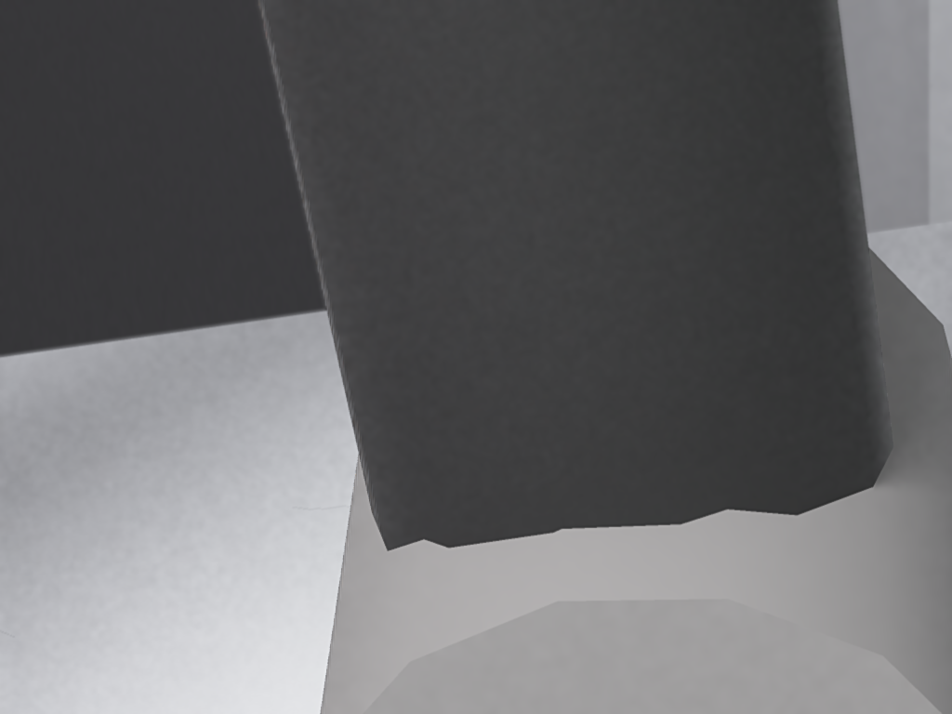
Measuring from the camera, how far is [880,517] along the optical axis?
1.667 ft

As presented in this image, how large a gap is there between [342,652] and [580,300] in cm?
7.3

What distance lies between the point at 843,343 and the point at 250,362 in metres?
0.346

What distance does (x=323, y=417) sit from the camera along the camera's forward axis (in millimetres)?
805

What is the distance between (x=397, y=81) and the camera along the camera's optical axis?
0.459 metres

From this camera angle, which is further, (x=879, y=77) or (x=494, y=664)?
(x=879, y=77)

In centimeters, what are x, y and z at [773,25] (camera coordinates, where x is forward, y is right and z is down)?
(46.5, 3.9, -4.3)

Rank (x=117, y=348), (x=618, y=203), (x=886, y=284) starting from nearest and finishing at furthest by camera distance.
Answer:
(x=618, y=203) < (x=886, y=284) < (x=117, y=348)

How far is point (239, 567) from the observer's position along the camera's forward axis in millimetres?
759

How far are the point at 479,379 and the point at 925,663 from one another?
2.89 inches

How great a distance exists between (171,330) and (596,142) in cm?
158.1

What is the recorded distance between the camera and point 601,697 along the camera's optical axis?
19.12 inches

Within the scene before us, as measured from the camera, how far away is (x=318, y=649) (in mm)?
733

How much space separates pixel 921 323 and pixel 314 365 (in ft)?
0.900

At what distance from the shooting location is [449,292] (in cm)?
47.5

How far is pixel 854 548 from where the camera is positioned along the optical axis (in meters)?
0.497

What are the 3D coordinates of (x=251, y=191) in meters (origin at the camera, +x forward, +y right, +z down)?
(2.155, -0.136, -0.101)

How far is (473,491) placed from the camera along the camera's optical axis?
494mm

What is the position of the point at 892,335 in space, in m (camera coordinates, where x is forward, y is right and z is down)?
(0.557, 0.065, -0.003)

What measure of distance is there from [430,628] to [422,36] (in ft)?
0.281

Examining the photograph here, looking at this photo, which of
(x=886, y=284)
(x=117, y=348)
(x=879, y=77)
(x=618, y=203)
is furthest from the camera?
(x=879, y=77)

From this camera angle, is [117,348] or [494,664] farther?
[117,348]

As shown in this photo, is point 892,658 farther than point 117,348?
No
